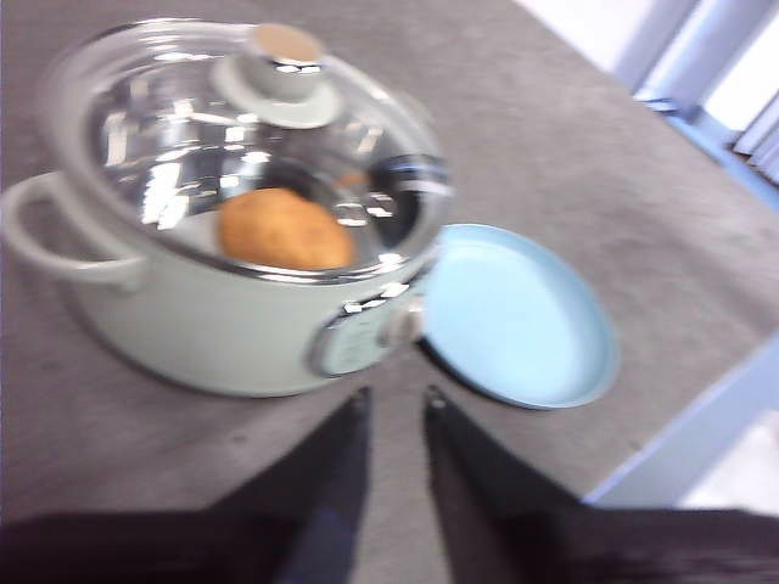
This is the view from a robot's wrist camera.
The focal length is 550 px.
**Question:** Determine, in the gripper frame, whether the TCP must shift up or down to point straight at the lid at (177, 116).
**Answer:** up

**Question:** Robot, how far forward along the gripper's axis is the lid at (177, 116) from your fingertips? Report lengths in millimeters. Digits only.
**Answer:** 284

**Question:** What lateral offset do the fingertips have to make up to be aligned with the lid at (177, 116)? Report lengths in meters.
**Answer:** 0.152 to the left

